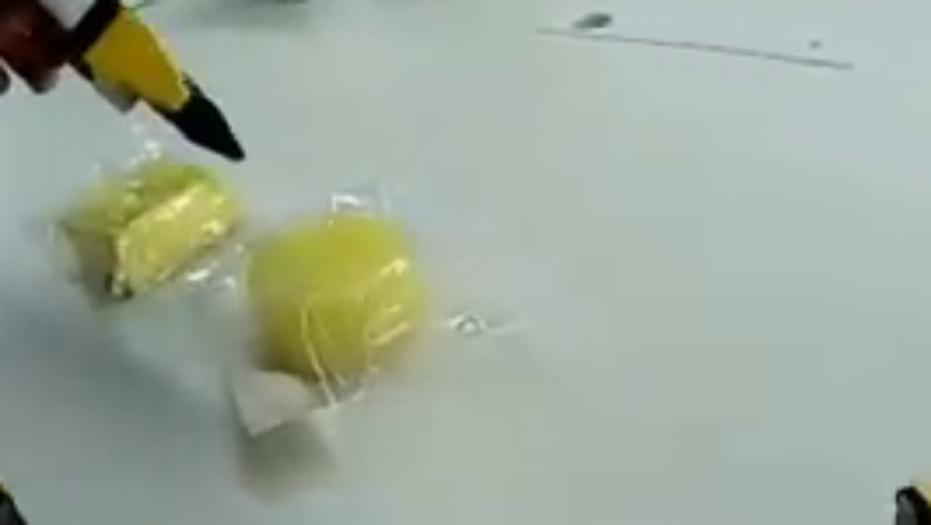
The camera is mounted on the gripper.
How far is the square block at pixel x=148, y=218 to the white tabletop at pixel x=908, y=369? ~393 millimetres.
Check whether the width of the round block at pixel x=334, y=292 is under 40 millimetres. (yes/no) No.
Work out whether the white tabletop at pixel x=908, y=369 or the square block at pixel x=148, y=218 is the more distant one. The square block.
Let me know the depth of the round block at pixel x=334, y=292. ~299 millimetres.
